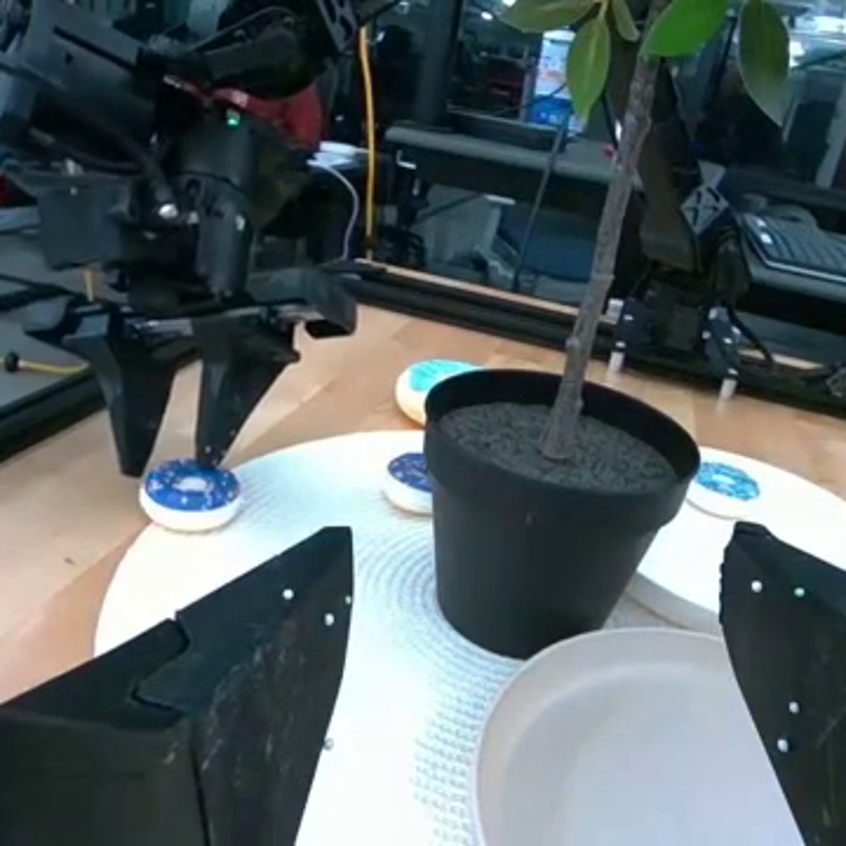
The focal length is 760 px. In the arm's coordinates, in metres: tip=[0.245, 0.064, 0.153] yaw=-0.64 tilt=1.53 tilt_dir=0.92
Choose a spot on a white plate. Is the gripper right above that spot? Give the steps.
White plate: pixel (619, 760)
Where the gripper would land: below the image
Error right in the image: about 0.076 m
Error up in the image: about 0.129 m
Image right, in the arm's axes = (cos(yaw), sin(yaw)) = (cos(-0.64), sin(-0.64)) = (0.802, -0.597)
Image up, in the arm's axes = (-sin(yaw), cos(yaw)) = (0.597, 0.802)
Move = error right * image right + error up * image up = 0.076 * (0.802, -0.597) + 0.129 * (0.597, 0.802) = (0.138, 0.058) m
Target = tip + move = (0.245, 0.064) + (0.138, 0.058) = (0.383, 0.122) m
Distance to move = sqrt(0.138^2 + 0.058^2) = 0.150 m
Lined up (within 0.02 m)? 0.150 >= 0.02, so no
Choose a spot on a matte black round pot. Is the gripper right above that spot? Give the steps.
Matte black round pot: pixel (541, 541)
Where the gripper would land: below the image
Error right in the image: about 0.035 m
Error up in the image: about 0.168 m
Image right, in the arm's axes = (cos(yaw), sin(yaw)) = (cos(-0.64), sin(-0.64)) = (0.802, -0.597)
Image up, in the arm's axes = (-sin(yaw), cos(yaw)) = (0.597, 0.802)
Move = error right * image right + error up * image up = 0.035 * (0.802, -0.597) + 0.168 * (0.597, 0.802) = (0.128, 0.114) m
Target = tip + move = (0.245, 0.064) + (0.128, 0.114) = (0.373, 0.178) m
Distance to move = sqrt(0.128^2 + 0.114^2) = 0.171 m
Lined up (within 0.02 m)? 0.171 >= 0.02, so no
